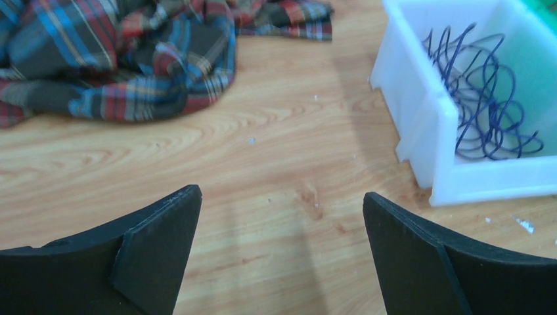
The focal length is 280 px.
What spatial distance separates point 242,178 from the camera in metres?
0.241

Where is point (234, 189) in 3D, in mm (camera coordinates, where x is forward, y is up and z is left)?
(236, -25, 41)

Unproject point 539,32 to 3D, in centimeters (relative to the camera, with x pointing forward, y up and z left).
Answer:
(22.3, 10.2, -20.4)

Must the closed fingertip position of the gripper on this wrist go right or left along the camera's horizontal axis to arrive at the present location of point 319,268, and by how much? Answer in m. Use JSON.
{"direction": "right", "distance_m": 0.026}

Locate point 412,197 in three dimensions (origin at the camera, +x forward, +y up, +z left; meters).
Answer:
(0.231, -0.031, -0.106)

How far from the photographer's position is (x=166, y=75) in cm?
26.7

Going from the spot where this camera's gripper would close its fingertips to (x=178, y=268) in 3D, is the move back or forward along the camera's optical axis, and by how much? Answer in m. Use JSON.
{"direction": "back", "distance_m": 0.026}

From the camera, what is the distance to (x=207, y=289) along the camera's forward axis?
19.4 cm

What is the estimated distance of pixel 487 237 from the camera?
21.4 centimetres

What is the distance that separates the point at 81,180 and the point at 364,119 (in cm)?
26.1

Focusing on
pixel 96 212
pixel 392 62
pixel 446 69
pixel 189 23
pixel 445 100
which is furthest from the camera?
pixel 189 23

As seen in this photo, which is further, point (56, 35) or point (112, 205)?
point (56, 35)

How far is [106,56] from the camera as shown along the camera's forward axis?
26.1cm

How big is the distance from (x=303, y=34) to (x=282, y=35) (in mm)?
26

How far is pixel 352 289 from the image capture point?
7.64 inches

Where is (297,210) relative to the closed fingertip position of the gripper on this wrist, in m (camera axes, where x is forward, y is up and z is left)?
(0.076, -0.021, -0.012)

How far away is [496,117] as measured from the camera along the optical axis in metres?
0.257

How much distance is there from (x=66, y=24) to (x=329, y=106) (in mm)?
262

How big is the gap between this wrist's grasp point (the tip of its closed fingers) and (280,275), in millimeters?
80

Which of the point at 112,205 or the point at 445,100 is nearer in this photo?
the point at 445,100

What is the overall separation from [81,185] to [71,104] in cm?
7.6

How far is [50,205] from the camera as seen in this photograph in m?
0.229

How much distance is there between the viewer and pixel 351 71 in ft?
1.024

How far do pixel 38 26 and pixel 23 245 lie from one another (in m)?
0.199

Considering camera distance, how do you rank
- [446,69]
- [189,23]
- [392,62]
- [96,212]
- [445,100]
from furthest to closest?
[189,23] → [446,69] → [392,62] → [96,212] → [445,100]

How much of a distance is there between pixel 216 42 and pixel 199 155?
122mm

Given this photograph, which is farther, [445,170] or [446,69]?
[446,69]
